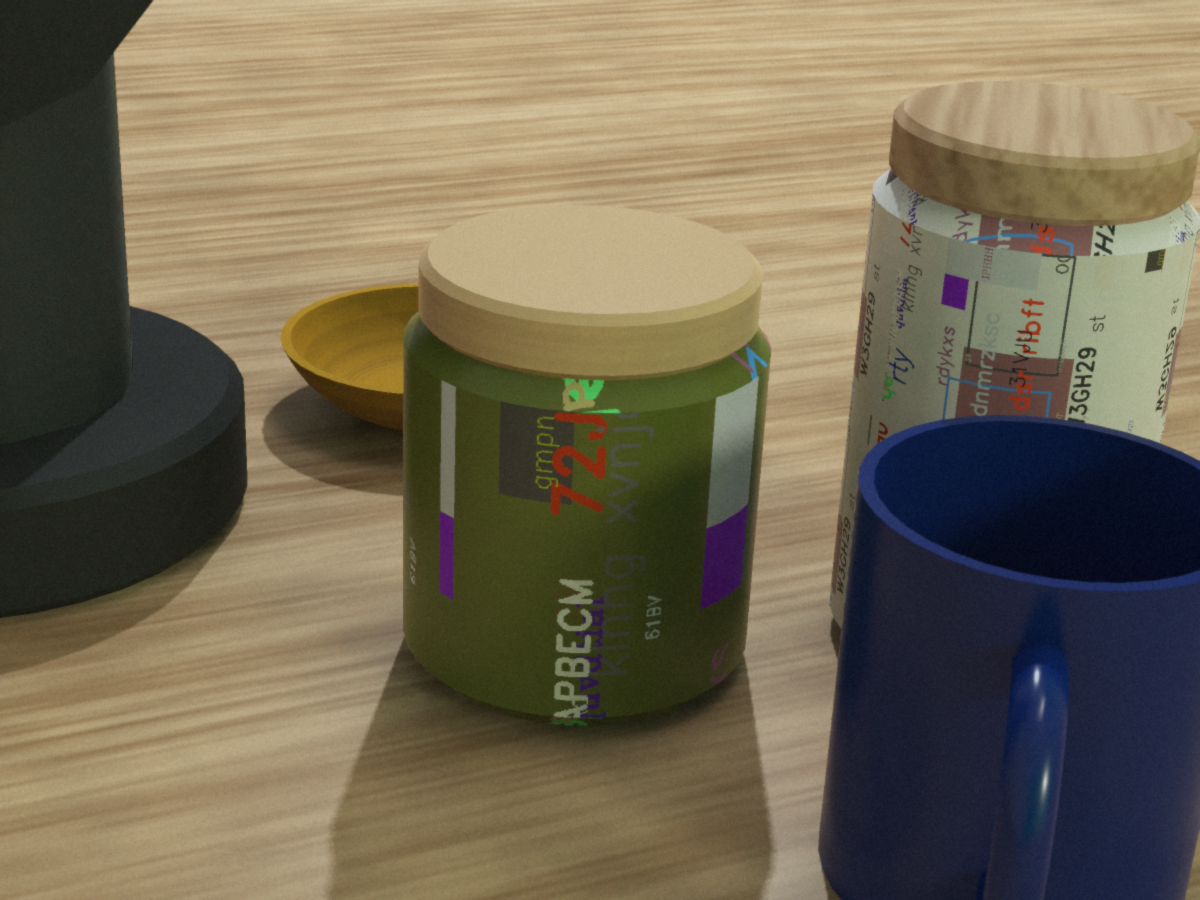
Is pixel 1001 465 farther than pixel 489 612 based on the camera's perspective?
No

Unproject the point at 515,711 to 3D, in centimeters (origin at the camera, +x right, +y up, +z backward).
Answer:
(-1.9, -5.9, -44.3)

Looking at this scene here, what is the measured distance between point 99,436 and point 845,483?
0.188 meters

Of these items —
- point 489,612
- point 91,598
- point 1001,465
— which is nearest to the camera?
point 1001,465

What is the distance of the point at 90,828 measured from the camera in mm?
404

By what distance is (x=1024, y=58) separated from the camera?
1.073 m

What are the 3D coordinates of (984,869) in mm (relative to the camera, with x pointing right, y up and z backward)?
(72, -78, -365)

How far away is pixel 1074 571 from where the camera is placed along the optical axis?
1.357 ft

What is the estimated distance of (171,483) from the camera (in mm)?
493

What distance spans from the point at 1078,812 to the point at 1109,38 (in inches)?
33.60

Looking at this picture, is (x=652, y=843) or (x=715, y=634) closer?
(x=652, y=843)

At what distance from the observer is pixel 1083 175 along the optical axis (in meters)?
0.409

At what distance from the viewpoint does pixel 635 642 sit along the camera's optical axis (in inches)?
17.07

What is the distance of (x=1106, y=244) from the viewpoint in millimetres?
415

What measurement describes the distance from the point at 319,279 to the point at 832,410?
202mm

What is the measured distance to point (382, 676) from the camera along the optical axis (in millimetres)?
463

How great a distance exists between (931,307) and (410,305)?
248mm

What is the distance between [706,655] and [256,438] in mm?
191

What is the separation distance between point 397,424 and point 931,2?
72.7 centimetres

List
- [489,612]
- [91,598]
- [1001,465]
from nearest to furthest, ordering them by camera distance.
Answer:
1. [1001,465]
2. [489,612]
3. [91,598]

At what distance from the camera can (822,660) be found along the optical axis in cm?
47.9

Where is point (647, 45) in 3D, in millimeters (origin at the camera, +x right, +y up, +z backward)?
(26, 220, -1062)
